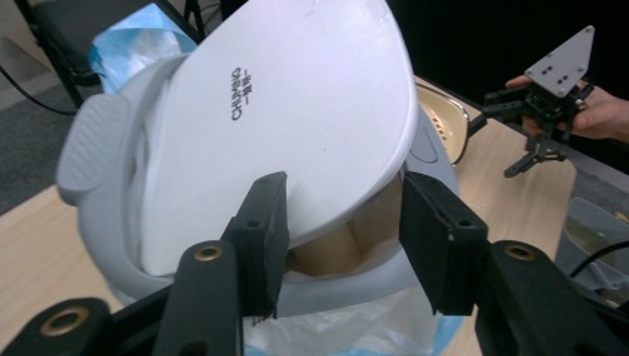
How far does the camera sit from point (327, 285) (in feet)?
0.48

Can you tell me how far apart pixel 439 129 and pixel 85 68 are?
93.9 centimetres

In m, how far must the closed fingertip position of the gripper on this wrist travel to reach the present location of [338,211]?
0.01

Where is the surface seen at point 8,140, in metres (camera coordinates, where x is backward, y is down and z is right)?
(-1.179, -0.141, -1.130)

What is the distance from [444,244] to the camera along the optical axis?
7.3 centimetres

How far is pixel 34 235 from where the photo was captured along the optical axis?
37.9 centimetres

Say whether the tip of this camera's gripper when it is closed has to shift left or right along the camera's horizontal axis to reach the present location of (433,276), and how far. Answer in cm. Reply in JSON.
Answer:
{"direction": "right", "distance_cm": 2.0}

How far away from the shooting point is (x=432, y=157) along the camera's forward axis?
20.3cm

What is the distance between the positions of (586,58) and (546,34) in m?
0.98

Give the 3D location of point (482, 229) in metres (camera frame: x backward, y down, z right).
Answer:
(-0.070, 0.011, 0.037)

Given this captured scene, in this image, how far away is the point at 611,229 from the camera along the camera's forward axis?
0.96 metres

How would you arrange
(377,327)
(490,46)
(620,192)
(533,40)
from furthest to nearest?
(620,192), (490,46), (533,40), (377,327)

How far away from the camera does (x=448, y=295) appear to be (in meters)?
0.07

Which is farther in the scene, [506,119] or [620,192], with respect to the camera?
[620,192]

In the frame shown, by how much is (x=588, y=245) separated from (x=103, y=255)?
1.25 meters

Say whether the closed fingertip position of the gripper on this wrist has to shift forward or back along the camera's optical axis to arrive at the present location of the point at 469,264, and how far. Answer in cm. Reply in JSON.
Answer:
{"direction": "back", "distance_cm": 4.1}

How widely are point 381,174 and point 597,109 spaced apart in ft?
1.45

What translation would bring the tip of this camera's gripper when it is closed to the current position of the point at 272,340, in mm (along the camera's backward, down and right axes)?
(-40, 70, -30)

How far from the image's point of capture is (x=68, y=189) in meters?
0.15

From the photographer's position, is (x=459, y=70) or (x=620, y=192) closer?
(x=459, y=70)

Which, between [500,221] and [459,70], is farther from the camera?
[459,70]

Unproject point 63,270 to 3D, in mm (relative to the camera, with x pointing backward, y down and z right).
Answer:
(-361, 105, -285)

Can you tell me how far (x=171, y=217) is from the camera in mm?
155

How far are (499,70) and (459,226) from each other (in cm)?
148.4

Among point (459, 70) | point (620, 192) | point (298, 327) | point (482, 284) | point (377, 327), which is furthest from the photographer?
point (620, 192)

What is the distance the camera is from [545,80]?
37.9 centimetres

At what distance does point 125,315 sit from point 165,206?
109 millimetres
